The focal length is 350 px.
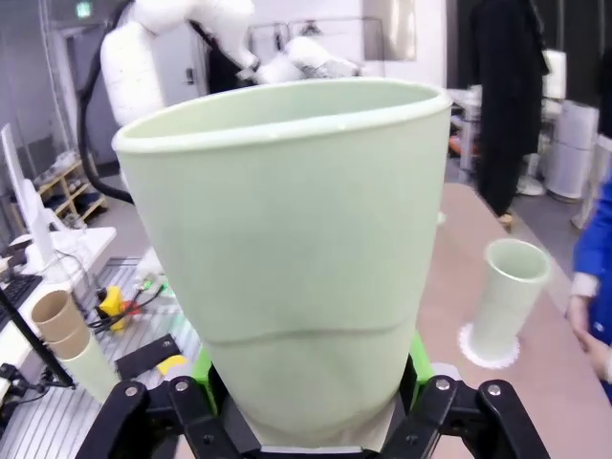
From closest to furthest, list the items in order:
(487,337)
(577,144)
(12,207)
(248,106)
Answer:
1. (248,106)
2. (487,337)
3. (577,144)
4. (12,207)

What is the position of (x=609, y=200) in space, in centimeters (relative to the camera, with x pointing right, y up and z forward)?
(61.9, 7.7, 51.9)

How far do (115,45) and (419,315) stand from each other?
0.739 metres

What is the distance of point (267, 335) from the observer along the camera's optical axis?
0.246 ft

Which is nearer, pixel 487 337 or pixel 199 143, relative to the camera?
pixel 199 143

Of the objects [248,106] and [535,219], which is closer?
[248,106]

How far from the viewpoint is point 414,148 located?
2.27 inches

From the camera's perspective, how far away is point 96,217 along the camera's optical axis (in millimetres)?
2950

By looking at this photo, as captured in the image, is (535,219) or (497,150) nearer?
(497,150)

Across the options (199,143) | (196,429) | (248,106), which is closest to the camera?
(199,143)

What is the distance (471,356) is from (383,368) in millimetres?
429

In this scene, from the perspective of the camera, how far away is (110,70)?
0.548 m

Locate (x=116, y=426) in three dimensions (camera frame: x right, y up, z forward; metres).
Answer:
(-0.052, -0.051, 0.074)

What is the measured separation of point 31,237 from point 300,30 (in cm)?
325.3

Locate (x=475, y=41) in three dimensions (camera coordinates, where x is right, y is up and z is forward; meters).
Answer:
(1.072, 1.257, 1.805)

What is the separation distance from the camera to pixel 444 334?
19.04 inches

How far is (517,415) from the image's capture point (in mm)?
75

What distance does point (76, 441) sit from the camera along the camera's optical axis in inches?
18.92

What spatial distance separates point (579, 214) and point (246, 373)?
107.79 inches

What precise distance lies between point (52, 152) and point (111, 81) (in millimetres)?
3076

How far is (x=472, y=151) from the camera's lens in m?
2.675

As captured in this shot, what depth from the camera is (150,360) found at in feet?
2.124

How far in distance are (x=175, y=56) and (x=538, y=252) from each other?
3903mm
